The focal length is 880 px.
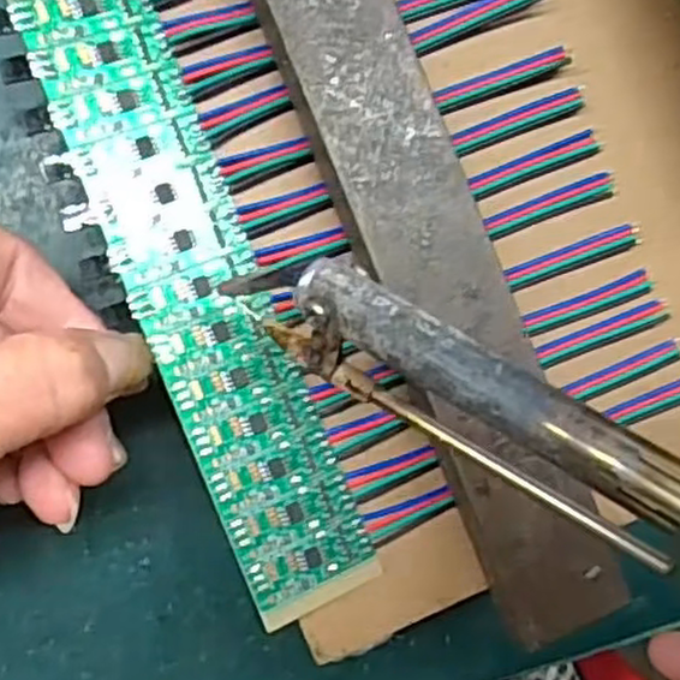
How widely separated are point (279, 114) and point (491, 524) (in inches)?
4.50

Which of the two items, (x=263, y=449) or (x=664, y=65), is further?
(x=664, y=65)

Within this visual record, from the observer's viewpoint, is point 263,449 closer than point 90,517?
Yes

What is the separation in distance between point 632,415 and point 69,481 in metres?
0.144

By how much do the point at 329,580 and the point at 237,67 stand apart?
13.1cm

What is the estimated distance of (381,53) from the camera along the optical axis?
8.29 inches

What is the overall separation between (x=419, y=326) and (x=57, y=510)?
0.094 meters

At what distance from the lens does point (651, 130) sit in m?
0.238

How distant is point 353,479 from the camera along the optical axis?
22.2 cm

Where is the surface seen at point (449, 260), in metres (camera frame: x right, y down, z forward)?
(0.026, -0.019, 0.212)

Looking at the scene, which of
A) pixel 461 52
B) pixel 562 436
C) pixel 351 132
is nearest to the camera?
pixel 562 436

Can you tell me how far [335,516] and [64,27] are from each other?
0.444 feet

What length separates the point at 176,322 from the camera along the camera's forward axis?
0.212 m

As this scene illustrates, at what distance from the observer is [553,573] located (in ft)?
0.701

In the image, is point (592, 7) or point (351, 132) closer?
point (351, 132)

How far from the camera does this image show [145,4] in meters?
0.217

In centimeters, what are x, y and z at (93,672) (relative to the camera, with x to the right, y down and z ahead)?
(-7.0, 9.4, 24.5)

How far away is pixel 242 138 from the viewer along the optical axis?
22.1 cm

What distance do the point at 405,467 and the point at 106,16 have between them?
13.3 centimetres

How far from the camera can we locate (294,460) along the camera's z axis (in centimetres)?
21.8

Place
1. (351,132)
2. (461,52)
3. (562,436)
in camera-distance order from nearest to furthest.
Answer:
(562,436), (351,132), (461,52)

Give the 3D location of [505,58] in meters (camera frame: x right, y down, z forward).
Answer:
(0.043, -0.073, 0.231)

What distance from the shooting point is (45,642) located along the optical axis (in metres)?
0.243
